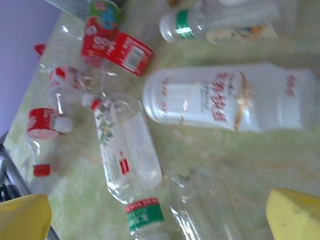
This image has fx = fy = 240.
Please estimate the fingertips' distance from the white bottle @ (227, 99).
From the fingertips, the distance to the white bottle @ (227, 99) comes to 14.9 centimeters.

